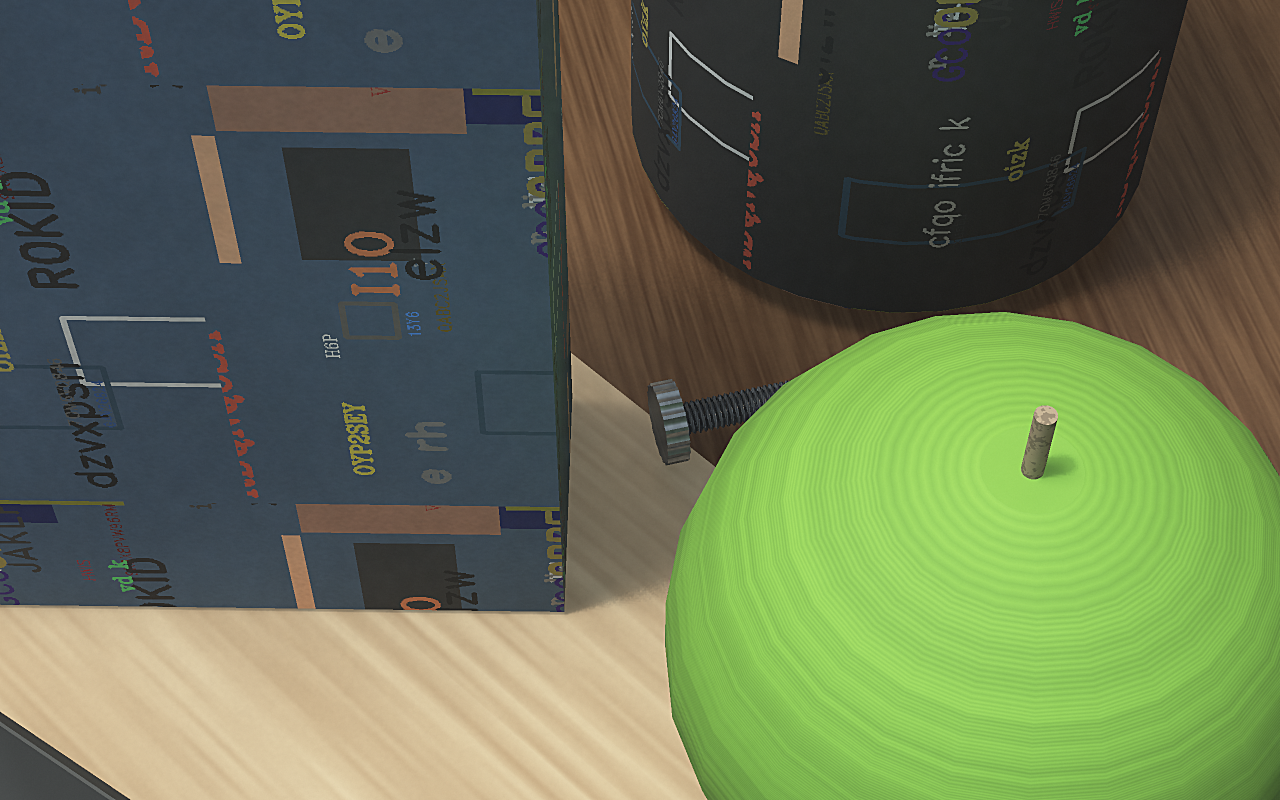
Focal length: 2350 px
Please determine how far apart the spot at pixel <1142, 300> and the bolt near <697, 415> are.
approximately 7.4 cm
Which of the spot at pixel <1167, 86> or the spot at pixel <803, 28> is the shorter distance from the camera?
the spot at pixel <803, 28>
What's the distance to the bolt near <697, 415> from the camera position?
approximately 33.6 cm
How far back is the spot at pixel <1142, 300> relative to the spot at pixel <862, 383>, as seen by the camera?
approximately 9.3 cm
How far apart, point to point, are the spot at pixel <1256, 403> and the spot at pixel <1167, 86>?
approximately 6.4 cm
the depth at the spot at pixel <40, 9>?
approximately 23.2 cm
Is it the spot at pixel <1256, 403> or the spot at pixel <1229, 731> that's farther from the camera?
the spot at pixel <1256, 403>
